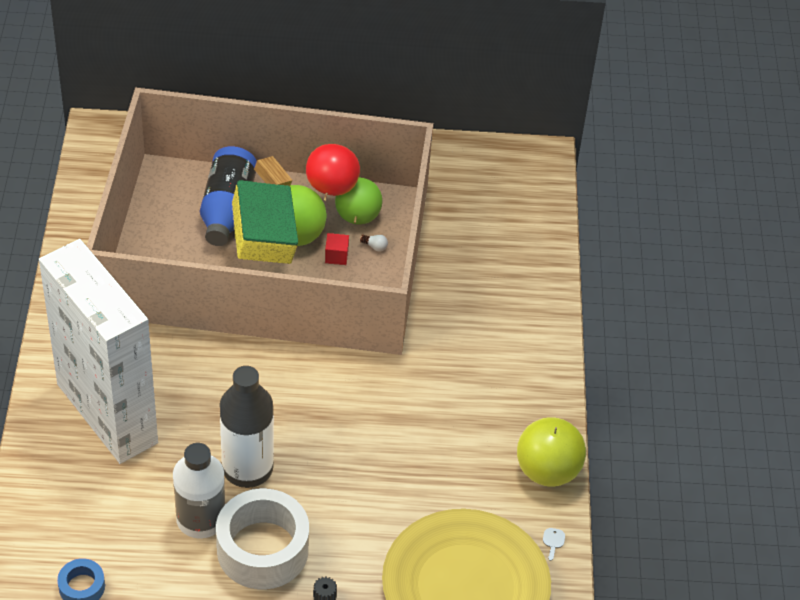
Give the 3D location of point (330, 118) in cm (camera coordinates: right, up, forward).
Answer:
(-9.2, 24.1, 248.0)

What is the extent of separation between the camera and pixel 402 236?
8.204 ft

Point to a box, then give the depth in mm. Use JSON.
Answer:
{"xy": [100, 350], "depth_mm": 2097}

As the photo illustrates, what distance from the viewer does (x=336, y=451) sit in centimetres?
227.2

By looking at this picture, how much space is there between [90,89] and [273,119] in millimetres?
288

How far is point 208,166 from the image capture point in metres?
2.566

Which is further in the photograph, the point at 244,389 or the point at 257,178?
the point at 257,178

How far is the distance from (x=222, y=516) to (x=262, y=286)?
12.23 inches

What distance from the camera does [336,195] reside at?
2.451 metres

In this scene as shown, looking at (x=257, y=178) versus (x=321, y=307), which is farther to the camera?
(x=257, y=178)

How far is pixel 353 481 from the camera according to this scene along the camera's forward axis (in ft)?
7.364

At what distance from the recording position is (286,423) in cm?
229.5

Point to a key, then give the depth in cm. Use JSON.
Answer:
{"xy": [553, 540], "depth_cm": 220.1}

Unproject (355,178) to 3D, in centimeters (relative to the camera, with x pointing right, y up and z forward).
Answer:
(-5.8, 15.8, 243.7)

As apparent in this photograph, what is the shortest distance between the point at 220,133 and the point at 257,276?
31.5 centimetres

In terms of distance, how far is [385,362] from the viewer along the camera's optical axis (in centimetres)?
236.4

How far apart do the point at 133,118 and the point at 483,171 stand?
48.8 cm

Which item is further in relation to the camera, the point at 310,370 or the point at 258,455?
the point at 310,370

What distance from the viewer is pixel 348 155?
2.429 metres
